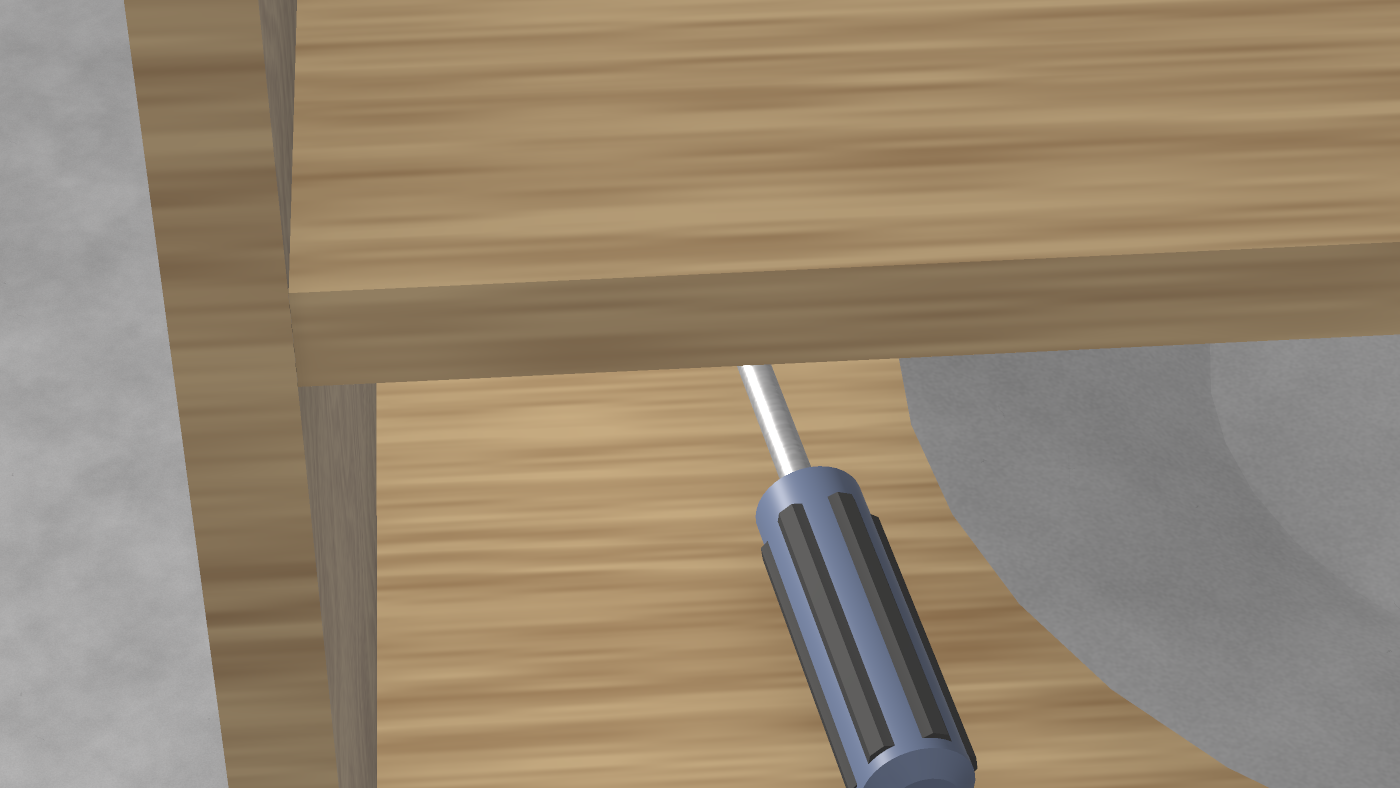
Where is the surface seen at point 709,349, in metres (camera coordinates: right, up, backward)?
(0.001, 0.005, -0.361)

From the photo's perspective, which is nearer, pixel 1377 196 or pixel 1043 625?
pixel 1377 196

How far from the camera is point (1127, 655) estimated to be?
0.497 meters

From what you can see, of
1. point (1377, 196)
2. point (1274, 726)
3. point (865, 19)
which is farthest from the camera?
point (1274, 726)

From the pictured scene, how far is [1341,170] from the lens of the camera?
1.204ft

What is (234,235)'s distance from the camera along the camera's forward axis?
1.134ft

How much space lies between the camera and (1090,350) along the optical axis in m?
0.555

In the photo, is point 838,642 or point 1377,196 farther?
point 838,642

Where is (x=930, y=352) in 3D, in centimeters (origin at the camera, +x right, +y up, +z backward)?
(2.4, 0.4, -36.3)

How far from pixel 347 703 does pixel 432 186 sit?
8.8 centimetres

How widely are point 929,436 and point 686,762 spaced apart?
0.221 feet

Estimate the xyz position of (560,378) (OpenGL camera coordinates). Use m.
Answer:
(-0.023, 0.003, -0.566)

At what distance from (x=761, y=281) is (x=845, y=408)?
206 mm

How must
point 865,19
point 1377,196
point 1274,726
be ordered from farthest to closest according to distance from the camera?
point 1274,726, point 865,19, point 1377,196

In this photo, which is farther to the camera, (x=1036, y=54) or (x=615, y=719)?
(x=615, y=719)

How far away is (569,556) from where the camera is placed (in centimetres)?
53.4

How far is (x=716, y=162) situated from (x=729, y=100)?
1.1cm

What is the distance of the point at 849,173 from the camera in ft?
1.203

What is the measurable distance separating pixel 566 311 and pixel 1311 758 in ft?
0.562

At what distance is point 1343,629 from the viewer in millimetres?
510

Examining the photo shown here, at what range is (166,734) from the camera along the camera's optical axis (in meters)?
1.758

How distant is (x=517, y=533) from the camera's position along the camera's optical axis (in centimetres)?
53.8

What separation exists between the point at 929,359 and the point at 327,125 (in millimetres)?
190
